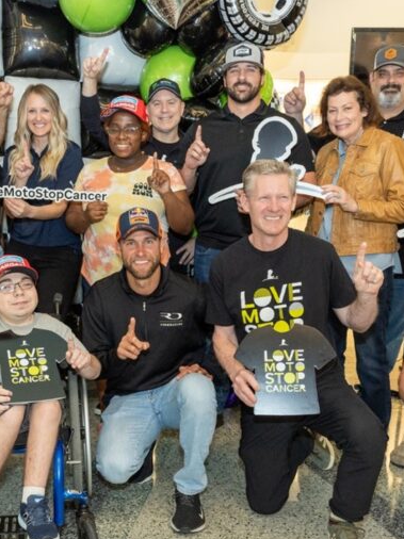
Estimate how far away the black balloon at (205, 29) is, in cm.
399.2
